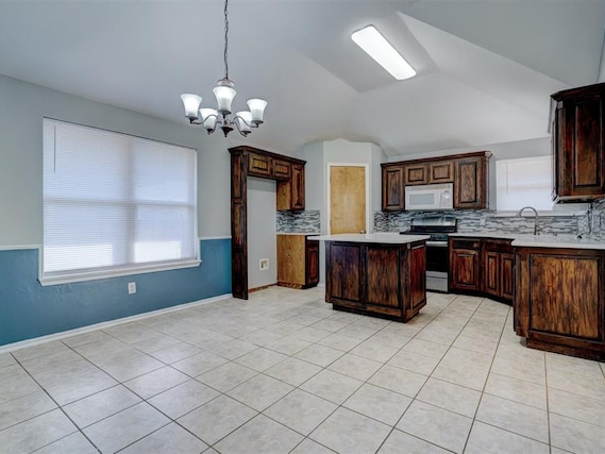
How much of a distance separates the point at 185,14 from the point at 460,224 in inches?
187

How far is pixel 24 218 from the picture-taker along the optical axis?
2951mm

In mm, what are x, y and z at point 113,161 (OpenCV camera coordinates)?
(-2103, -736, 3563)

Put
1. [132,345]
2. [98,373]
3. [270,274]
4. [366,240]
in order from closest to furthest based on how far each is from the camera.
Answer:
[98,373] < [132,345] < [366,240] < [270,274]

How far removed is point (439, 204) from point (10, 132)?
17.5 ft

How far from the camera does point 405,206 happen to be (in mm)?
5380

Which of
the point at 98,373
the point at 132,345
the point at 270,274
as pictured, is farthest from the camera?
the point at 270,274

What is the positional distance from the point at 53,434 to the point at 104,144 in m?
2.81

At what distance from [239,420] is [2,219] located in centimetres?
276

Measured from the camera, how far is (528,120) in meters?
4.23

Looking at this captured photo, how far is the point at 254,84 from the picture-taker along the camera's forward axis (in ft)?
12.7

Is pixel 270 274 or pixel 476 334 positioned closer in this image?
pixel 476 334

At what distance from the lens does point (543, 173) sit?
4.47m

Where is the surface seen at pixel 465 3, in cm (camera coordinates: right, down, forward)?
(129, -176, 243)

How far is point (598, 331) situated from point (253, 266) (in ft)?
13.8

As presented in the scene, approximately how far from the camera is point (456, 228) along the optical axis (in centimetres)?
517

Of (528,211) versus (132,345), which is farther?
(528,211)

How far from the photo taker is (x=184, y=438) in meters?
1.62

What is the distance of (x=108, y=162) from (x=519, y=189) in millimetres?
5538

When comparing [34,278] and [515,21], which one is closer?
[515,21]

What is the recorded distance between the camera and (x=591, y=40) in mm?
2379

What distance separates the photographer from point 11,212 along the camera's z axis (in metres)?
2.88

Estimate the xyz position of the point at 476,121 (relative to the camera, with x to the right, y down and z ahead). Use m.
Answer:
(2.56, -1.54, 4.51)
